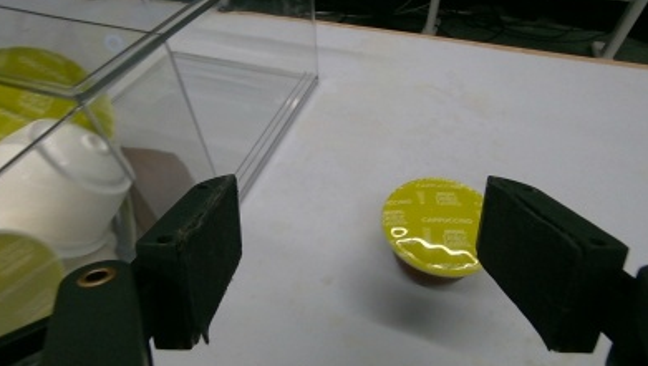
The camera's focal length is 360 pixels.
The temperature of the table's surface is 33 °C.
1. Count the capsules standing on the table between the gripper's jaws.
Just one
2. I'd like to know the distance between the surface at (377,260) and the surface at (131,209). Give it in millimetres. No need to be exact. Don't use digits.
one hundred twenty millimetres
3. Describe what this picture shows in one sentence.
A gripper's two dark jaws are positioned over a white table on either side of a cappuccino capsule with a yellow-green lid, with a clear container holding more capsules to the left.
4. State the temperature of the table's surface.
33 °C
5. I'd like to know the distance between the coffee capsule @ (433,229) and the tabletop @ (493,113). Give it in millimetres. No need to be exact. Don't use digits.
one hundred fifty-six millimetres
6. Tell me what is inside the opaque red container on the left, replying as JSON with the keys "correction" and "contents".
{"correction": "The container on the left is clear, not opaque red.", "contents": "capsules, some with yellow-green lids and white bodies"}
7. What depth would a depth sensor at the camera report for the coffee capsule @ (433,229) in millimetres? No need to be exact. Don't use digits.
one hundred fifty-eight millimetres
